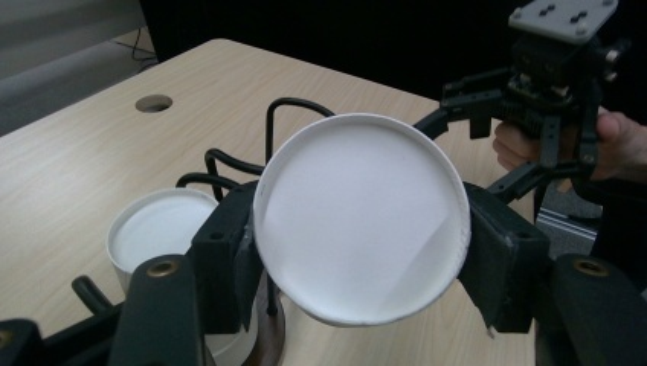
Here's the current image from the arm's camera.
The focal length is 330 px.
> Less than 2 inches between the lens and pixel (409,290)?
[a] Yes
[b] No
b
> How far back from the lens is pixel (379,285)?
[a] 2 inches
[b] 3 inches
b
> Checking: how far is pixel (156,212) from my camera right now?
[a] 11 inches
[b] 4 inches
[c] 7 inches
c
> Depth of pixel (434,261) from the viewer?
[a] 3 inches
[b] 15 inches
[c] 7 inches
[d] 1 inch
a
> Is pixel (135,163) less than 20 inches away from where the picture was taken?
[a] Yes
[b] No
a
